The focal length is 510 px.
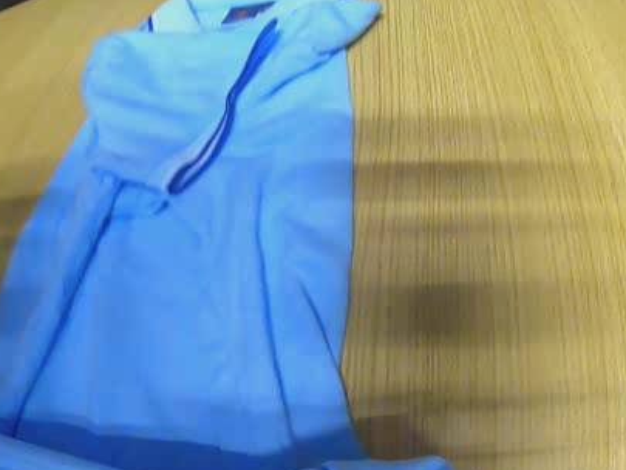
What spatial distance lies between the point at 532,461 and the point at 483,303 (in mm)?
82

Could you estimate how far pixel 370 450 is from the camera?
0.18 metres

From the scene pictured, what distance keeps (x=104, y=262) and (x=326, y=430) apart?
0.15 metres

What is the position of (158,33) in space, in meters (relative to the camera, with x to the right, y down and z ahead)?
(-0.126, -0.185, 0.354)

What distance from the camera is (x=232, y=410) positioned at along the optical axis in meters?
0.20

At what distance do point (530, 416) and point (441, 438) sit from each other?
0.130 ft

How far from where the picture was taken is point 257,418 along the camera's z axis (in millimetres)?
191

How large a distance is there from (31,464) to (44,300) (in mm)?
99

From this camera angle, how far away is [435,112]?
276mm

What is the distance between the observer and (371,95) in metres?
0.29

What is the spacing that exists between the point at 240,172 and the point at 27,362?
0.16 metres

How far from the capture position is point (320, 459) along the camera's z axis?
0.583ft

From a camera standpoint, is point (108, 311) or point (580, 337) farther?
point (108, 311)

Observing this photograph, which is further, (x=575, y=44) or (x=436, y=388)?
(x=575, y=44)

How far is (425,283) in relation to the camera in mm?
219

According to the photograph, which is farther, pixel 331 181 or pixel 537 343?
pixel 331 181

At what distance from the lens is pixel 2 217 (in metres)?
0.30

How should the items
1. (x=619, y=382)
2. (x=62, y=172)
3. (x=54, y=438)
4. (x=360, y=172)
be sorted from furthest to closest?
(x=62, y=172) > (x=360, y=172) > (x=54, y=438) > (x=619, y=382)

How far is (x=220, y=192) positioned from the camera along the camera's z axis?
263mm

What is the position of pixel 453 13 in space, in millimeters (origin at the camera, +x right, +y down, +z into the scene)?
(99, -195, 332)

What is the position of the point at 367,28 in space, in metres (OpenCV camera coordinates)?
(0.035, -0.172, 0.333)

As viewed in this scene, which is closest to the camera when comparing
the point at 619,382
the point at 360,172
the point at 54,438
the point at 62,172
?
the point at 619,382

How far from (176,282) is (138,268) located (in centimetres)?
2.6
